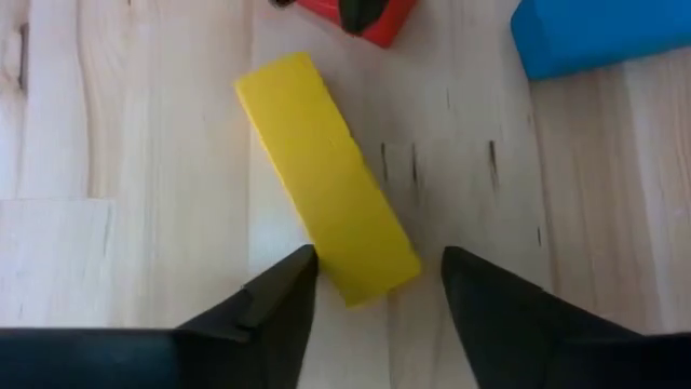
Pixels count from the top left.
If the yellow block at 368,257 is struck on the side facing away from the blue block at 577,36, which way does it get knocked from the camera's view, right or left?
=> right
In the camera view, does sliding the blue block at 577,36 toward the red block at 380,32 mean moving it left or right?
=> left
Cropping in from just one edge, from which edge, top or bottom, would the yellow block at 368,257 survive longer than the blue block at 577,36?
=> top
